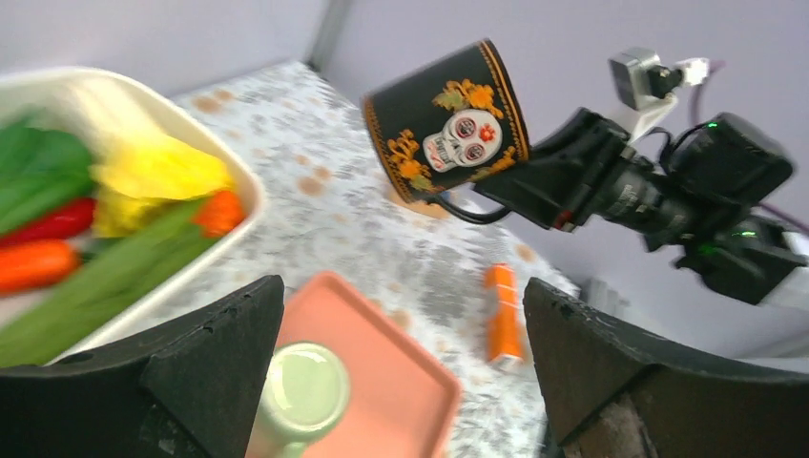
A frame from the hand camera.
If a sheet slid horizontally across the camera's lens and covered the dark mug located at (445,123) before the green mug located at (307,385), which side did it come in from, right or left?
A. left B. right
B. right
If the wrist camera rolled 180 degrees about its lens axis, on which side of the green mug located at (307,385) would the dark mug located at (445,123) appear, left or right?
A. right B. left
B. left
